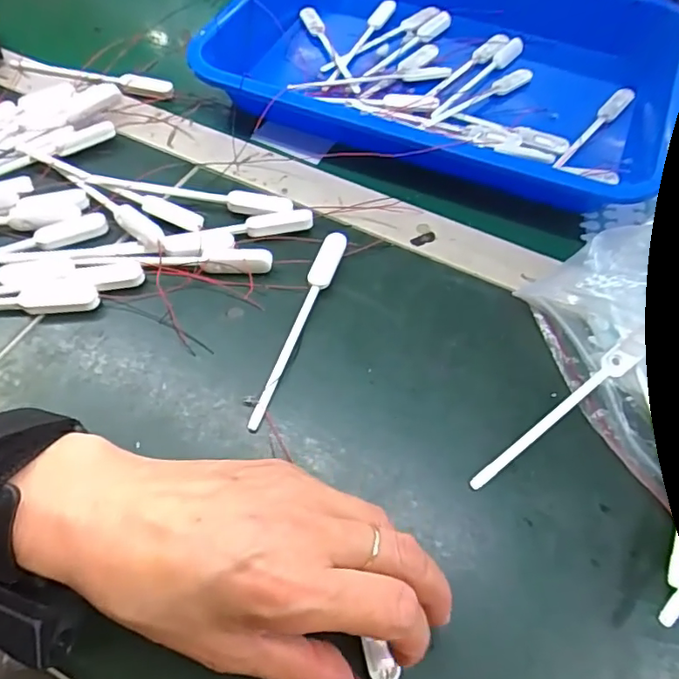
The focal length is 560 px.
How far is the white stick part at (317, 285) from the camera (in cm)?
33.9
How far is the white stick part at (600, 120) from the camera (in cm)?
45.3
